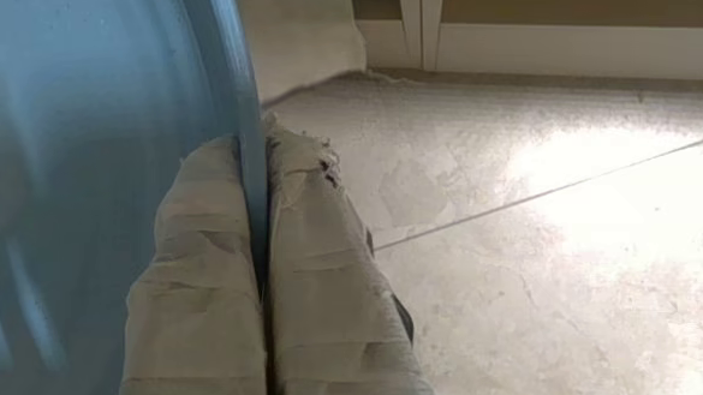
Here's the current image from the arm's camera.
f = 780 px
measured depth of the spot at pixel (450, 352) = 44.1 inches
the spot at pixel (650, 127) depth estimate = 42.0 inches
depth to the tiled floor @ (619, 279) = 42.8 inches
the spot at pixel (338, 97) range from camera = 43.4 inches
